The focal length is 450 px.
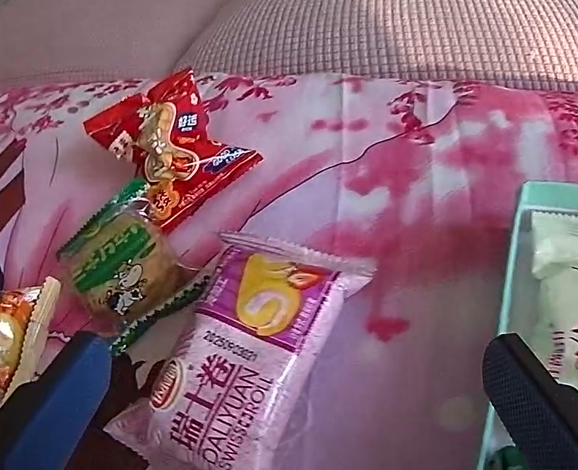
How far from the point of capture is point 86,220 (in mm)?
239

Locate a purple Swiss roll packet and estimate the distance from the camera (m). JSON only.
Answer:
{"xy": [240, 367], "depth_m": 0.144}

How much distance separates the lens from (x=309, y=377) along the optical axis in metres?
0.167

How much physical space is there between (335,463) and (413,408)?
1.34 inches

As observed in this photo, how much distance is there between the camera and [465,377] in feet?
0.500

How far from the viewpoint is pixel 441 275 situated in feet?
0.595

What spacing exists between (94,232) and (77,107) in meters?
0.179

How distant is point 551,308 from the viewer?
141 mm

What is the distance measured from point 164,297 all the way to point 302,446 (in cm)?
8.8

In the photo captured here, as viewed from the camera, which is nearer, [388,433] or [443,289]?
[388,433]

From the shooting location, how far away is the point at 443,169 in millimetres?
215

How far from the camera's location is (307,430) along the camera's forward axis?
0.154 m

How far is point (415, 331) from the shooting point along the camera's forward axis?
0.555 ft

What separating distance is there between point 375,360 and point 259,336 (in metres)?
0.048

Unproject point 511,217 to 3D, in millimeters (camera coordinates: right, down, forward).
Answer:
(103, -7, 190)

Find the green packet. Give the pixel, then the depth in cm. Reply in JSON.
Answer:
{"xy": [123, 264], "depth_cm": 19.7}

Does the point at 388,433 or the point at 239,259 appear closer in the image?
the point at 388,433

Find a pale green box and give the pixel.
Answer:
(517, 272)

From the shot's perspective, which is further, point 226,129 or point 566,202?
point 226,129

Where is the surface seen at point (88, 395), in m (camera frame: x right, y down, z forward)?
(-0.046, 0.038, 0.093)
